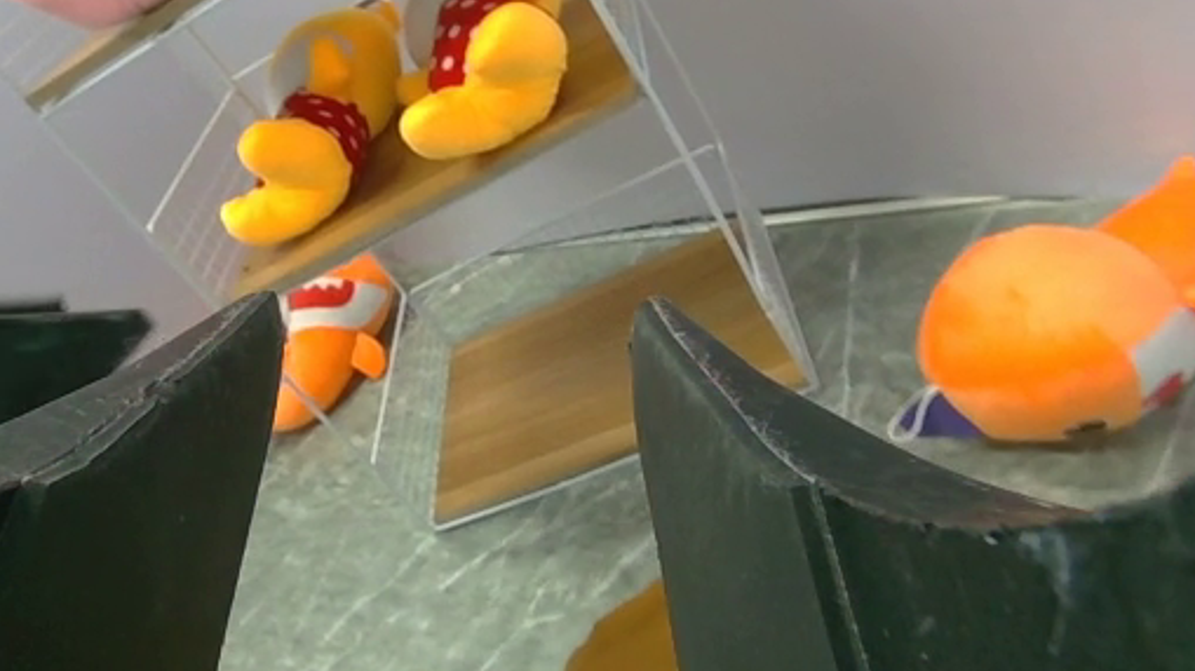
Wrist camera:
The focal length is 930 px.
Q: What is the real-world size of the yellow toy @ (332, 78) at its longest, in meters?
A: 0.175 meters
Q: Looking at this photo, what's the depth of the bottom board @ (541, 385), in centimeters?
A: 72.7 centimeters
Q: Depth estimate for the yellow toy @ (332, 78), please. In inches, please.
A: 23.1 inches
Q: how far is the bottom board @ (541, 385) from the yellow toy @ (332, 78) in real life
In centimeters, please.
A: 30.0 centimeters
